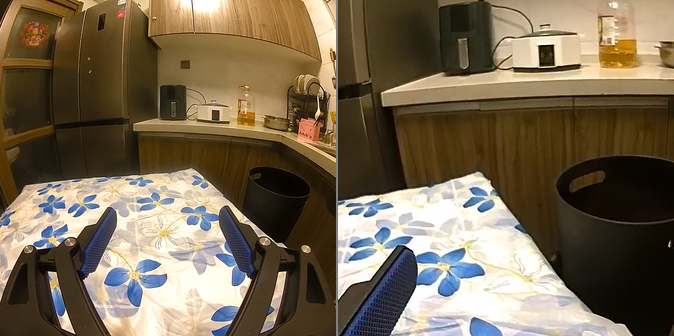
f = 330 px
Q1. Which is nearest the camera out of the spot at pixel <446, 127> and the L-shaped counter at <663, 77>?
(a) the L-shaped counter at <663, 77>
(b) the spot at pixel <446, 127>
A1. a

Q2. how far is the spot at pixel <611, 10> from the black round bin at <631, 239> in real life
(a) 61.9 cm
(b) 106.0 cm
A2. b

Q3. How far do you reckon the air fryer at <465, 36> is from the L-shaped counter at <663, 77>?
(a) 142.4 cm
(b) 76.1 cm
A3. b

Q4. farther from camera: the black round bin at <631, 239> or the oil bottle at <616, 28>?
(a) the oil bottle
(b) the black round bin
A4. a

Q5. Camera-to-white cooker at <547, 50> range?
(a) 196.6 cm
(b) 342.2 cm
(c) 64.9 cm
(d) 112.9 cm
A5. d

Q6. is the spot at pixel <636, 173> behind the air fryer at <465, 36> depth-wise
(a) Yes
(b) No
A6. b

